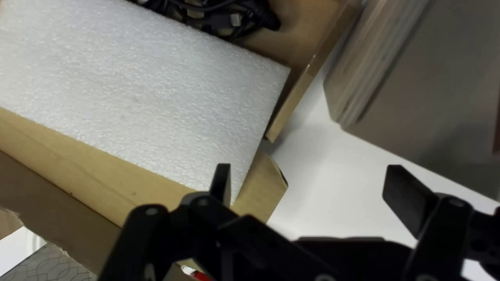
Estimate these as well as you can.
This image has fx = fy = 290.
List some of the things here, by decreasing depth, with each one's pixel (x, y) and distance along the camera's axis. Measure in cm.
brown cardboard box: [76, 195]; 23.0 cm
black cable: [182, 12]; 22.8 cm
black cable: [236, 33]; 22.5 cm
white foam sheet: [135, 84]; 21.6 cm

